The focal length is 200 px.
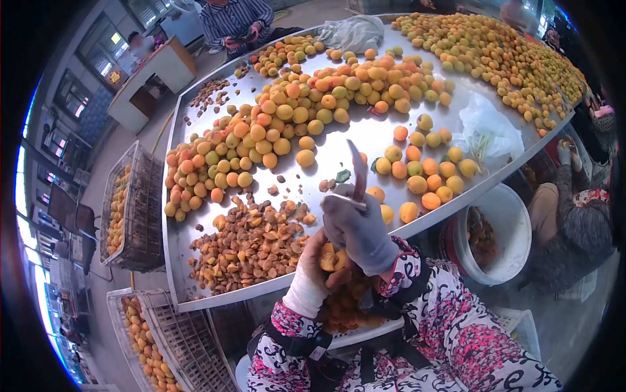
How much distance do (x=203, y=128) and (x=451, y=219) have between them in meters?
0.976

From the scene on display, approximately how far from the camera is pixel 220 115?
2.309ft

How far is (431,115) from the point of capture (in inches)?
21.22

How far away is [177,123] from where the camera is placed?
0.724m

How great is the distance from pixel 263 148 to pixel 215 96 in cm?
54.8

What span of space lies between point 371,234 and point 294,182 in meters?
0.342

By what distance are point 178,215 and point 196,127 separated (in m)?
0.411

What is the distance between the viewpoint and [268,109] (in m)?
0.483

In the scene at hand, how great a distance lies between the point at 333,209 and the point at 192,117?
91.4 cm

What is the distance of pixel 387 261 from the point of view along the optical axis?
224mm

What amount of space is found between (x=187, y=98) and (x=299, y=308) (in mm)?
1167

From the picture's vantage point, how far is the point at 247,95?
71.7 cm

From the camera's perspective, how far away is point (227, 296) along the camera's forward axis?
1.280 ft

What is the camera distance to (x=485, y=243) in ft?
1.890

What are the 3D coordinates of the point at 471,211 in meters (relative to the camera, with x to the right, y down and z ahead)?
(0.581, 0.042, 0.619)

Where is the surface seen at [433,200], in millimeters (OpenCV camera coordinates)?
(248, -1, 395)

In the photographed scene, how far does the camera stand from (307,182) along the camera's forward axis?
20.32 inches

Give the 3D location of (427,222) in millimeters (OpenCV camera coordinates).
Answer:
(214, 44, 364)
